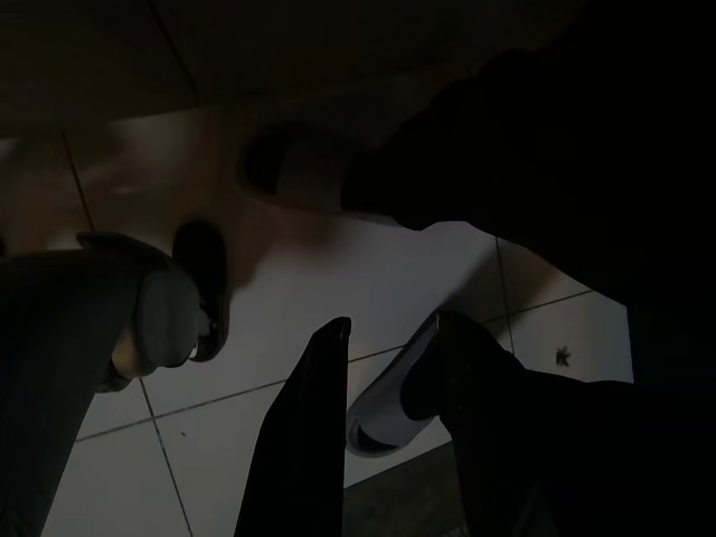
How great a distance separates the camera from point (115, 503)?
1.973 feet

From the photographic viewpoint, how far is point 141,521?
611 millimetres

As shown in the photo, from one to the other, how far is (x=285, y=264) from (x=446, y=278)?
237 millimetres

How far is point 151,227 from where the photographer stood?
56.3 centimetres

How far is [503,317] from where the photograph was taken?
702 mm

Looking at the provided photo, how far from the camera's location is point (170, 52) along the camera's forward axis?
0.375 meters

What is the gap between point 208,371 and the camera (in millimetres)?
605

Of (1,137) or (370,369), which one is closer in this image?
(1,137)

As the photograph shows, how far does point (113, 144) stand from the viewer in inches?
21.31

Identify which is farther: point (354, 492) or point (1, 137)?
point (354, 492)

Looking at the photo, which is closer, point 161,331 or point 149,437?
point 161,331

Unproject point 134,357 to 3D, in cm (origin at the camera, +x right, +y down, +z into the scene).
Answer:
(-13.2, 5.7, 26.5)

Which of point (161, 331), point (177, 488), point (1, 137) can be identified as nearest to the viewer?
point (161, 331)

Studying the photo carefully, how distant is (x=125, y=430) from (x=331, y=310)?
31.4 cm

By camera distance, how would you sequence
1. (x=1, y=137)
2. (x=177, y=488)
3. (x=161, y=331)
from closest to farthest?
(x=161, y=331) → (x=1, y=137) → (x=177, y=488)

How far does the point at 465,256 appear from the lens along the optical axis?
0.672 m

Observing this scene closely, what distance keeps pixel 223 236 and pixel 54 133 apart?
223mm

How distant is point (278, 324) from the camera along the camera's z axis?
615 millimetres

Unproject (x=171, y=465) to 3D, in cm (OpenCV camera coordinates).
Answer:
(-25.4, 28.0, 61.1)

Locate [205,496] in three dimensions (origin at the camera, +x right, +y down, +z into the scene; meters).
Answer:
(-0.213, 0.329, 0.625)

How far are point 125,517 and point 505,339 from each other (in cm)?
59.6

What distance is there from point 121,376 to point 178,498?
439 mm

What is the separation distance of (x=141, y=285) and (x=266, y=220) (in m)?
0.325
